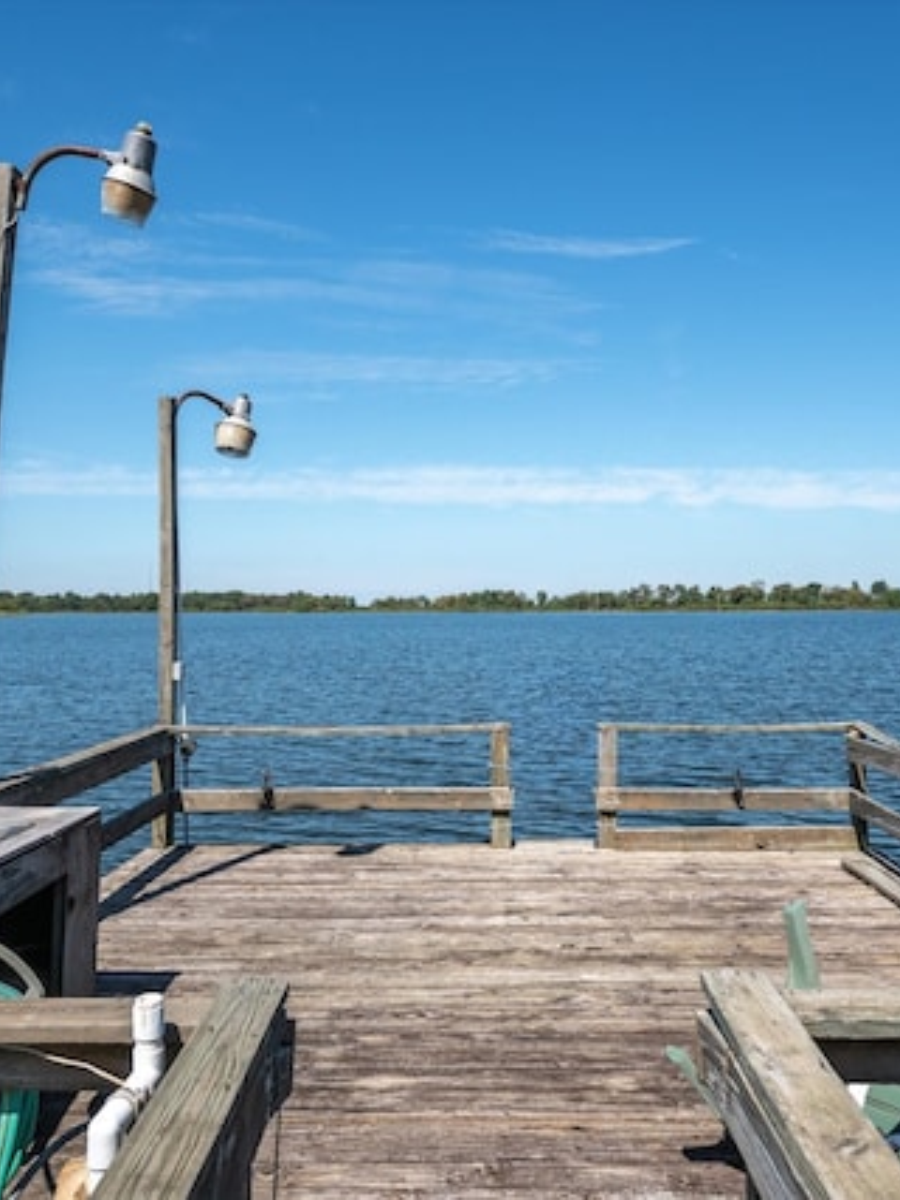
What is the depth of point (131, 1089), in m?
1.563
